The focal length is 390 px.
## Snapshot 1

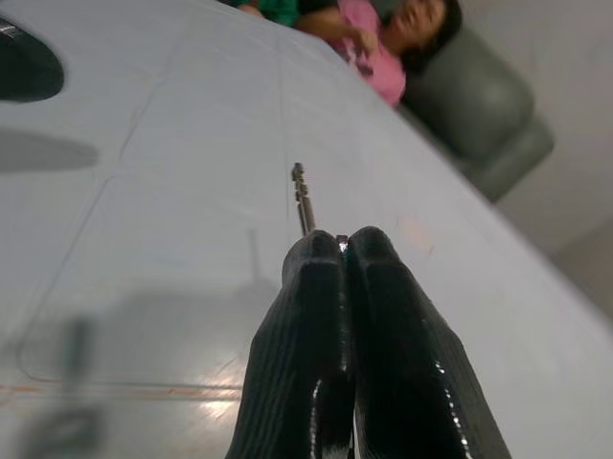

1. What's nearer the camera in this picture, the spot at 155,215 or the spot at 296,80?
the spot at 155,215
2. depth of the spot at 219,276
about 18.3 centimeters
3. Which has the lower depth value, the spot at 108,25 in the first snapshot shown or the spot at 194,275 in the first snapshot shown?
the spot at 194,275 in the first snapshot shown
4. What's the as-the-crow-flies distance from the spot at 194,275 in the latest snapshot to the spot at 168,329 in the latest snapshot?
about 3.1 centimeters
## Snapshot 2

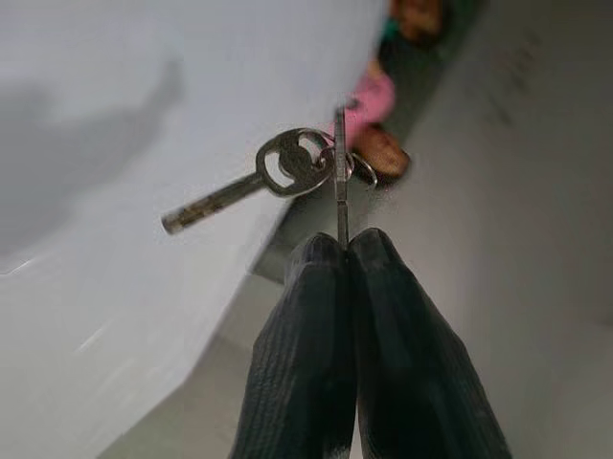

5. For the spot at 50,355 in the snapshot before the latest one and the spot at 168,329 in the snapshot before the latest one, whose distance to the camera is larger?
the spot at 168,329 in the snapshot before the latest one
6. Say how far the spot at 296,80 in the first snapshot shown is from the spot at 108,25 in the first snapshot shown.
about 23.0 centimeters
